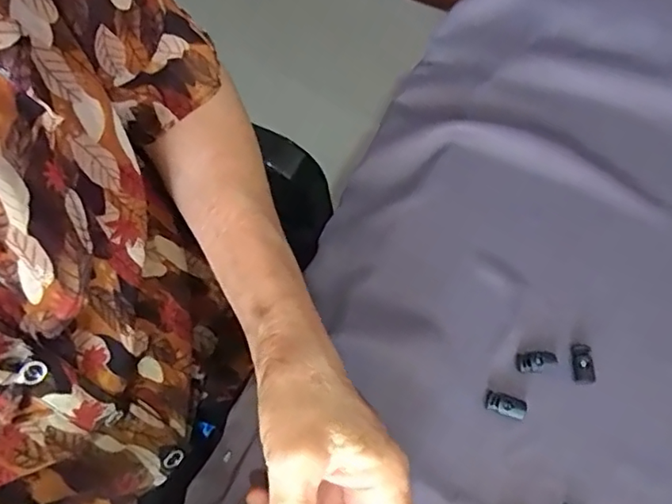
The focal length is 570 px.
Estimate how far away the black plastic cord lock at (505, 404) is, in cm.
30.4
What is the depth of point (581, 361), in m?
0.308
